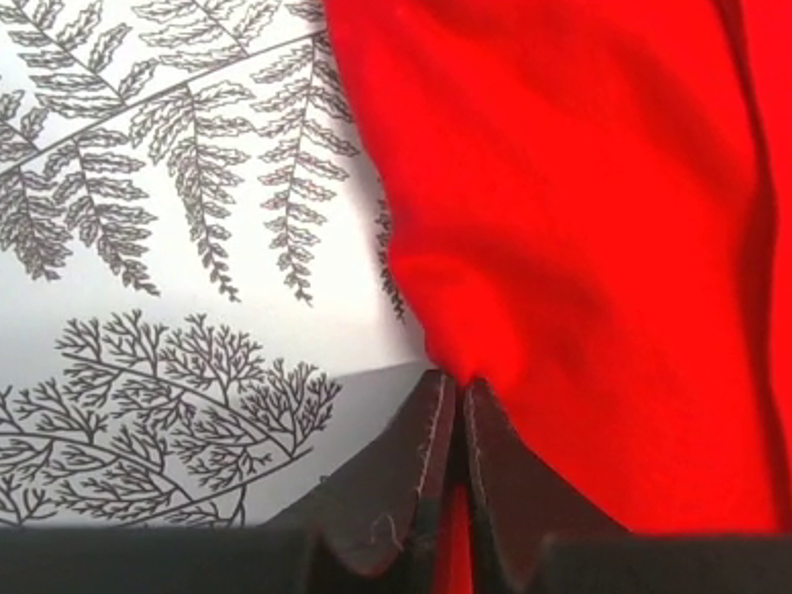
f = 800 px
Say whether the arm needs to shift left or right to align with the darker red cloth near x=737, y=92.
right
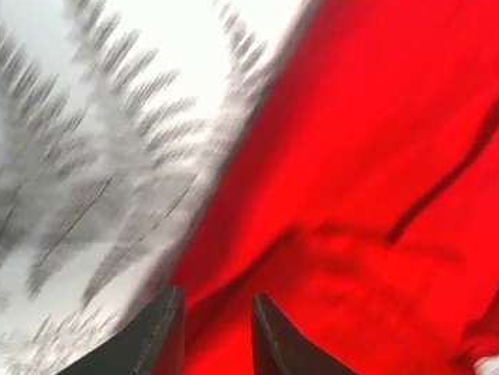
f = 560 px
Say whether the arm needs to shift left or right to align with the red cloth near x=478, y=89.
right
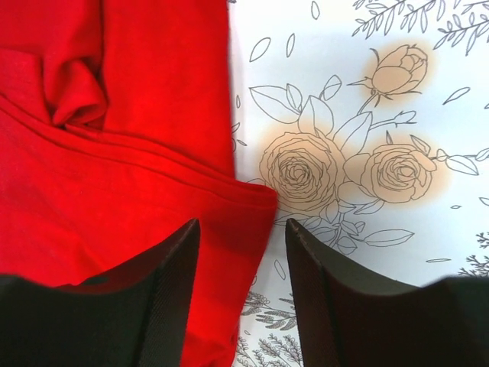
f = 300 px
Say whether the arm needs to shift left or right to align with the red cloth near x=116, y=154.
left
